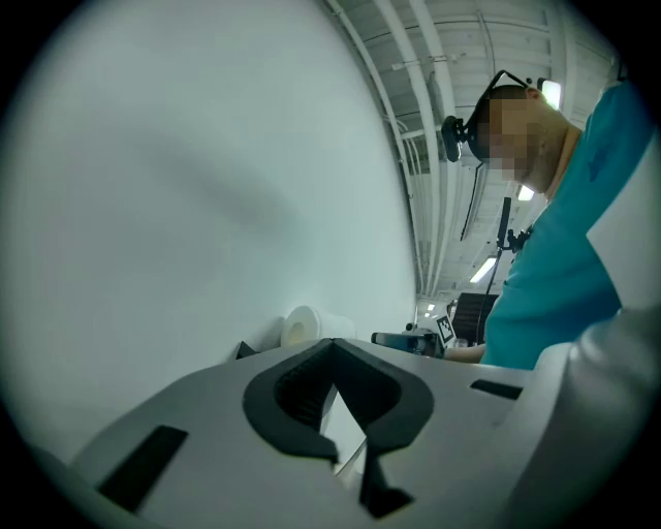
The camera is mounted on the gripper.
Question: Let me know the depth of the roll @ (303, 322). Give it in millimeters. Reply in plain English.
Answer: I'd say 217mm.

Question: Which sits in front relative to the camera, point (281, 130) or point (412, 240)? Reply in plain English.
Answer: Point (281, 130) is nearer the lens.

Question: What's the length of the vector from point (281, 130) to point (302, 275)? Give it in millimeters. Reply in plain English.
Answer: It comes to 279mm.

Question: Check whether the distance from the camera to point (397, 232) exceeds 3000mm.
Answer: no

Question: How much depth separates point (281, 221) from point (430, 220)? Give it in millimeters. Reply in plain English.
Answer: Estimated 1412mm.

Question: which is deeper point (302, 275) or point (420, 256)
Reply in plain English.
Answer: Point (420, 256) is farther.

